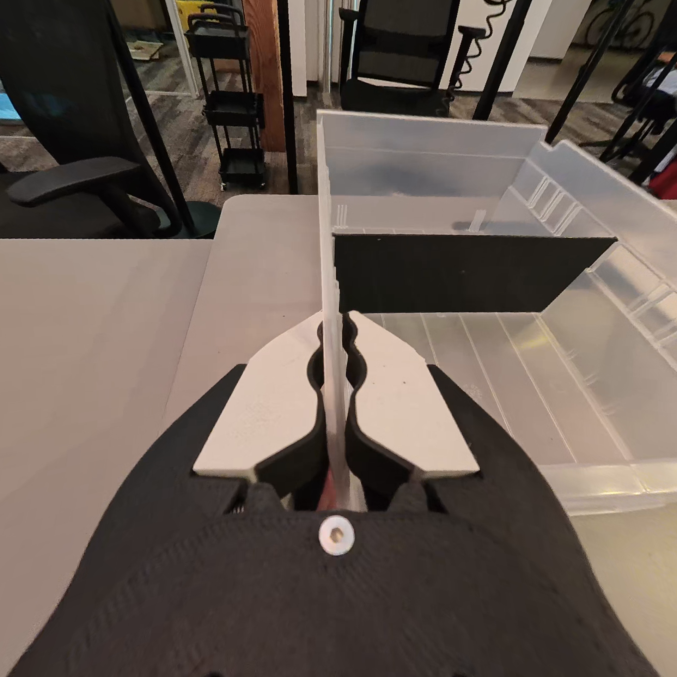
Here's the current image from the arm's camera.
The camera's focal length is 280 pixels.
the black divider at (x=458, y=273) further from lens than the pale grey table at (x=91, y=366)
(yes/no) No
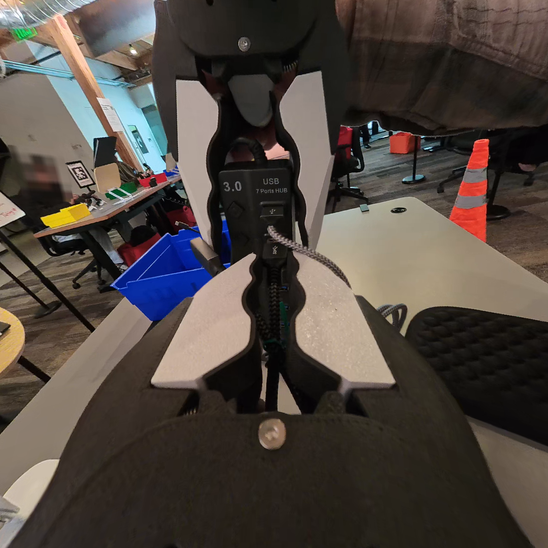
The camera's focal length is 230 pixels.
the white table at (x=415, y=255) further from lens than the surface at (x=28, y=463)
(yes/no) Yes
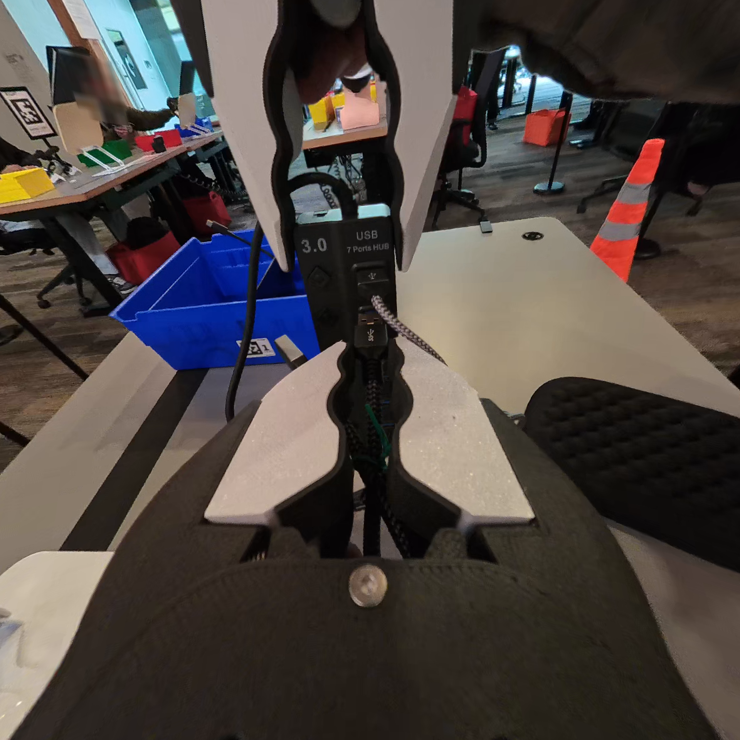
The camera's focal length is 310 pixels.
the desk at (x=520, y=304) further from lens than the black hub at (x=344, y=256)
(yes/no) Yes
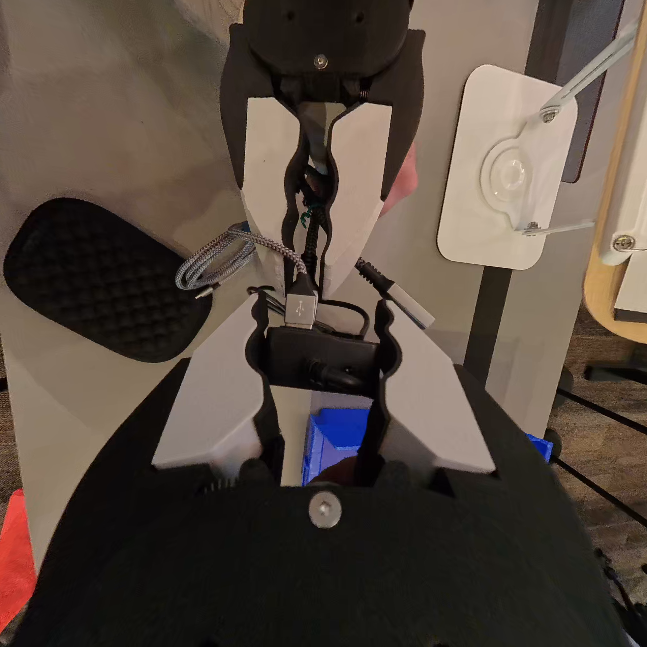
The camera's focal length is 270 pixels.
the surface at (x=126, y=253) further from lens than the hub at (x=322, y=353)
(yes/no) Yes
